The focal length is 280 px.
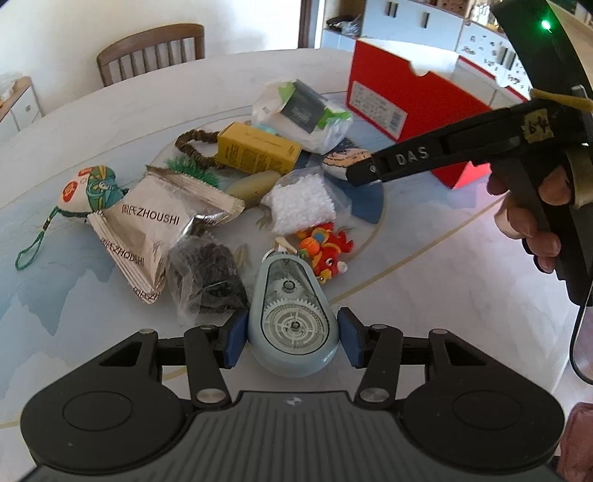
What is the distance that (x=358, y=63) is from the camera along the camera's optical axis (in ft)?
0.95

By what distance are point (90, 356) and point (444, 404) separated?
0.22m

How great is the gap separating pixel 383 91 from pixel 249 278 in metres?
0.26

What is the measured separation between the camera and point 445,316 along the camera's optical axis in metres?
0.19

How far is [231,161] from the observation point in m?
0.24

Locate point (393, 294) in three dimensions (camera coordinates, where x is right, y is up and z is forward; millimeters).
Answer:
(74, -41, 199)

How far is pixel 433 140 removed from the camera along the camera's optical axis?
12.3 cm

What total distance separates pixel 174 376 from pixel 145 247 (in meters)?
0.09

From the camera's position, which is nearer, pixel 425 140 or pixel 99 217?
pixel 425 140

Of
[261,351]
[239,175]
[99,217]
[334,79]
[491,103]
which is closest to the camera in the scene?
[261,351]

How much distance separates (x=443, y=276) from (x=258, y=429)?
0.21 metres

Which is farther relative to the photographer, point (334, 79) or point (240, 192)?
point (334, 79)

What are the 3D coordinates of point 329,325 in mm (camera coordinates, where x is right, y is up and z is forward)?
(16, -40, 129)

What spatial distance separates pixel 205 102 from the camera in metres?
0.37

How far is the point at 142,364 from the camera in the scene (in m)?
0.07

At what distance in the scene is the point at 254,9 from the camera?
94.5 centimetres

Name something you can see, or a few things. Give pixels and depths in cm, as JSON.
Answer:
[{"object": "red cardboard box", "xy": [414, 107], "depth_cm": 25.3}]

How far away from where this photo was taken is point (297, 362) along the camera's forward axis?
4.56 inches
